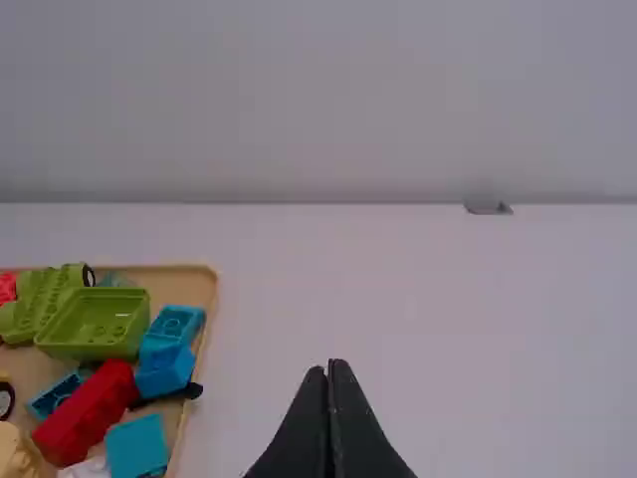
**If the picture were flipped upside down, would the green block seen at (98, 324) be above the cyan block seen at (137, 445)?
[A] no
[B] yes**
A

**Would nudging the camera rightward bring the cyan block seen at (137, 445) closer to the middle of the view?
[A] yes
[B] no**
B

